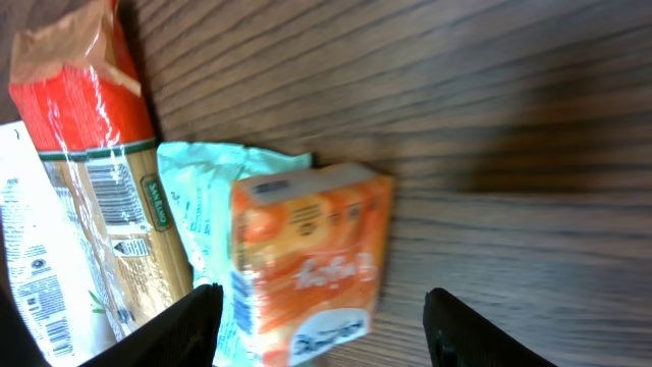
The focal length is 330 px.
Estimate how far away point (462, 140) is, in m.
0.114
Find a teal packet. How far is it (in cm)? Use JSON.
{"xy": [200, 166], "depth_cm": 14.9}
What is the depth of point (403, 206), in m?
0.132
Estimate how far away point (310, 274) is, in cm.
11.0
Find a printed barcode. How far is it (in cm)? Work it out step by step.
Pixel: (112, 181)
Endpoints: (106, 164), (127, 226)
Size in the image = sqrt((127 - 106)**2 + (226 - 164)**2) = 65 px
Physical size ~ 3.5 cm
Depth = focal length * physical size / size in the image = 330 * 3.5 / 65 = 17.8 cm
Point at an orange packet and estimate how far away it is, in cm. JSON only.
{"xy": [311, 213], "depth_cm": 10.3}
